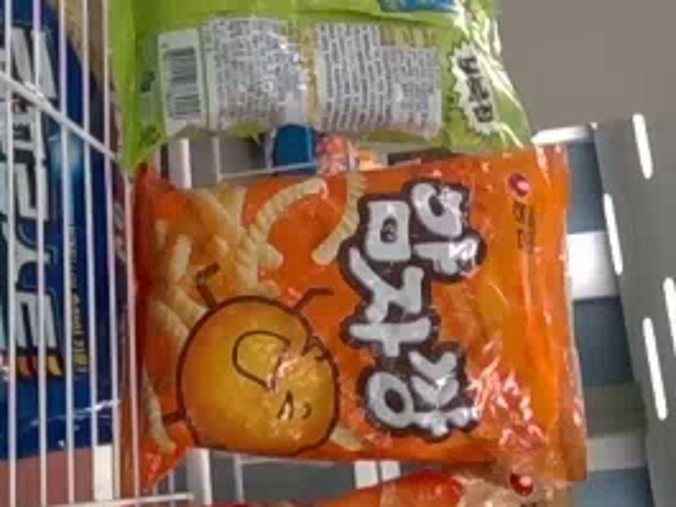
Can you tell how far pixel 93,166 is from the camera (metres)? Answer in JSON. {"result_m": 0.503}
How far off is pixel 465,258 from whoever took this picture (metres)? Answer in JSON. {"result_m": 0.480}
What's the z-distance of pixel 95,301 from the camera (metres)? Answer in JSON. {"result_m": 0.505}
